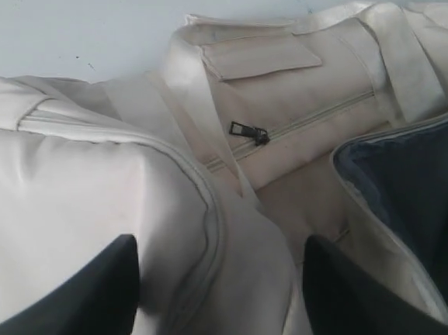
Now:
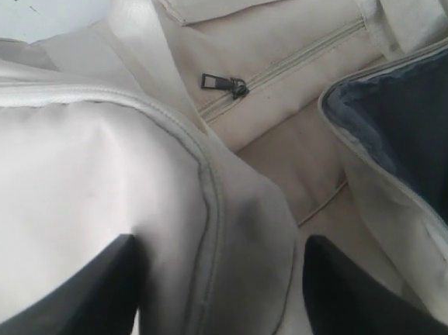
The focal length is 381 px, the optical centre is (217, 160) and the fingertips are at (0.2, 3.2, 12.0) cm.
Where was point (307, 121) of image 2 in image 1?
[319, 171]
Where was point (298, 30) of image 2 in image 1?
[316, 93]
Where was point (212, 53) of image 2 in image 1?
[241, 106]
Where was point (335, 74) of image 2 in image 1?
[345, 133]
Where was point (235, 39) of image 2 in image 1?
[262, 95]
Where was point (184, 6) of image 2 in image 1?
[222, 65]
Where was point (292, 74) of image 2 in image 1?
[308, 130]
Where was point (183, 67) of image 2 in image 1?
[220, 114]
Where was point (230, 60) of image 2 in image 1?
[256, 113]
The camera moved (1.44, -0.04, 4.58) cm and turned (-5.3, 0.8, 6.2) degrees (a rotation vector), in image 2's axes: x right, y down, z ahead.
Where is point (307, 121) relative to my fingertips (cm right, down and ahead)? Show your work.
In image 1: (319, 171)
Lens distortion: small
Corrected for the turn = (319, 171) rotated by (5.3, -0.8, -6.2) degrees = (312, 125)
Disparity in x = 312 - 307 = 5 px, too small to triangulate
Depth ≈ 28.6 cm
Right of the camera = (x - centre x) * depth / focal length = (307 - 217) * 28.6 / 381 = 6.8 cm
Down from the camera = (y - centre y) * depth / focal length = (121 - 160) * 28.6 / 381 = -2.9 cm
Offset = (right, down, depth) - fingertips = (6.8, -2.9, 28.6) - (0.2, 3.2, 12.0) = (6.6, -6.1, 16.6) cm
Would closing now pinch that exact spot? no
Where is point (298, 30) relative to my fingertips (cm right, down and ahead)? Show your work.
In image 1: (316, 93)
Lens distortion: small
Corrected for the turn = (316, 93) rotated by (5.3, -0.8, -6.2) degrees = (303, 46)
Disparity in y = 46 - 30 = 16 px
Pixels from centre = 46 - 160 = -114 px
Depth = (focal length * move down - pixels from centre * move ahead) / disparity = (381 * (-0.04) - (-114) * 4.58) / 16 = (-15.24 - (-522.12)) / 16 = 506.88 / 16 = 31.7 cm
Right of the camera = (x - centre x) * depth / focal length = (298 - 217) * 31.7 / 381 = 6.7 cm
Down from the camera = (y - centre y) * depth / focal length = (30 - 160) * 31.7 / 381 = -10.8 cm
Offset = (right, down, depth) - fingertips = (6.7, -10.8, 31.7) - (0.2, 3.2, 12.0) = (6.5, -14.0, 19.7) cm
Would closing now pinch that exact spot? no
